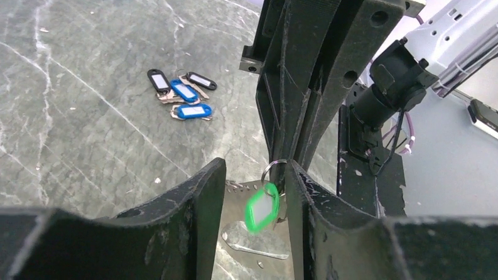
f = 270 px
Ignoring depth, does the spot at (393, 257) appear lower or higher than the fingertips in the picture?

Lower.

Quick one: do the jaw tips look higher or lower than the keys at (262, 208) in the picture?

Higher.

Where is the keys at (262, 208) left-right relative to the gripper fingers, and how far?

Right 0.5 cm.

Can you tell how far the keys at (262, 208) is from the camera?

~16.3 cm.

